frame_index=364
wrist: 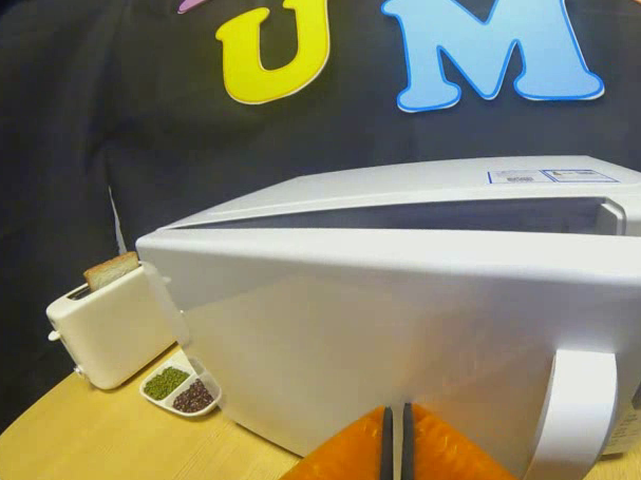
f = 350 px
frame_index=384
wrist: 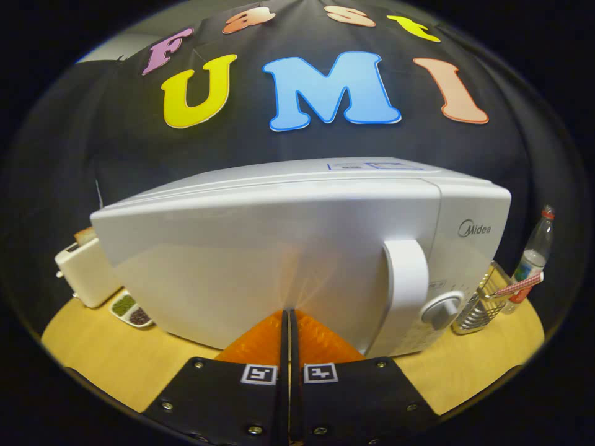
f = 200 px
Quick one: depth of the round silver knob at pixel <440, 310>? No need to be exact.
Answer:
about 0.11 m
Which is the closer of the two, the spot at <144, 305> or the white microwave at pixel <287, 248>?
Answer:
the white microwave at pixel <287, 248>
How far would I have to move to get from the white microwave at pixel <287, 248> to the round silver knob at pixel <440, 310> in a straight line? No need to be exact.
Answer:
about 0.13 m
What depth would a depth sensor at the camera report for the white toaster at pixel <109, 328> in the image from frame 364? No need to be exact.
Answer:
about 0.44 m
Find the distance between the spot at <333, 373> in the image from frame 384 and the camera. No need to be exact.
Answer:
about 0.06 m
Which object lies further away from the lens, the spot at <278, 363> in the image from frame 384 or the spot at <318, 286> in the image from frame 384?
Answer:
the spot at <318, 286> in the image from frame 384
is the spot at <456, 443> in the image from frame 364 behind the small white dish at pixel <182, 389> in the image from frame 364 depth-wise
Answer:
no
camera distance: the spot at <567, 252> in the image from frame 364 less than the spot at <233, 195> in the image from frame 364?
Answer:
yes
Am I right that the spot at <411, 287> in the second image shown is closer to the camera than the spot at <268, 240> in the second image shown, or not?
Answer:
yes
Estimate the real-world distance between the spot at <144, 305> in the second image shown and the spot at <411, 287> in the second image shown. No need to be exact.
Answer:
about 0.28 m
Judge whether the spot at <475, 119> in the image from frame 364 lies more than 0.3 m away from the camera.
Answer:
yes
